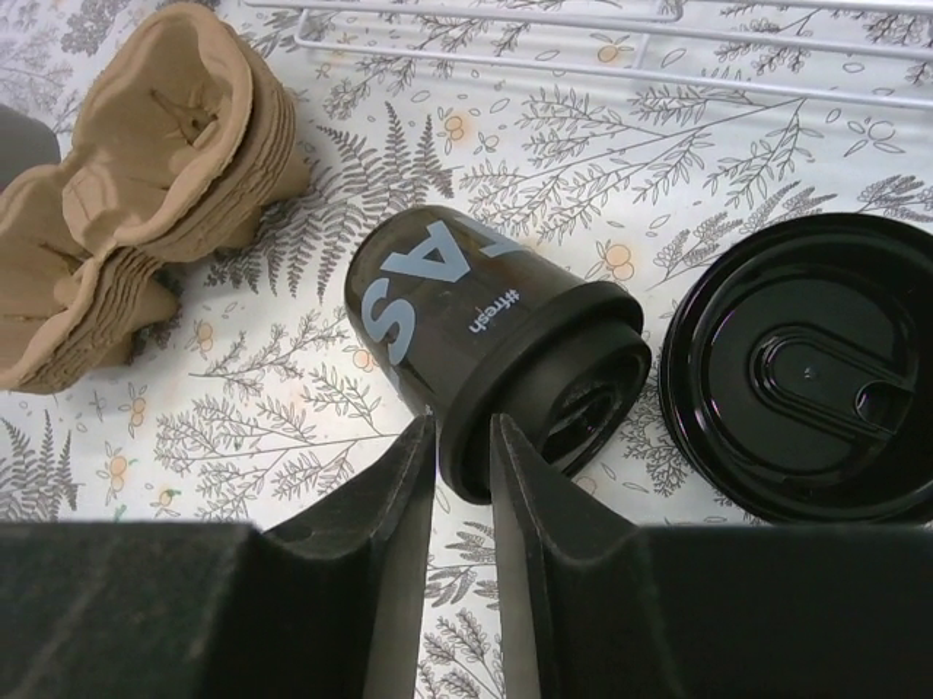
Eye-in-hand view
When listing objects in order starting from the image's right edge, does the lid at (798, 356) come before or after the gripper?
a) before
b) after
a) before
Which side edge of the image does the black coffee cup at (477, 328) manage to be nearer to than the lid, left or right?
a) left
b) right
a) left
